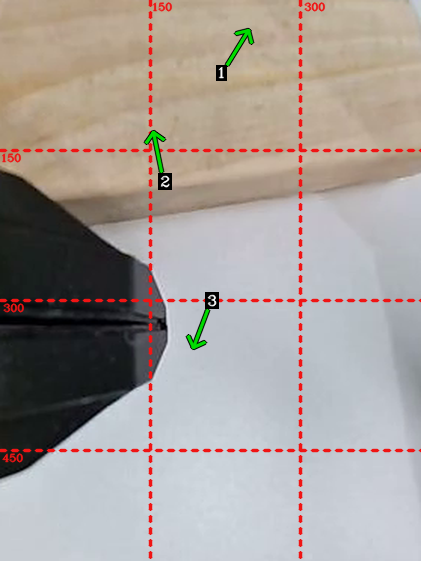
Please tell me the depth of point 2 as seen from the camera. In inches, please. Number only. 3.8
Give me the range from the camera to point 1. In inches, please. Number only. 4.5
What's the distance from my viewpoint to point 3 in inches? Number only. 4.3
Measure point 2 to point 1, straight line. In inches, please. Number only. 1.5
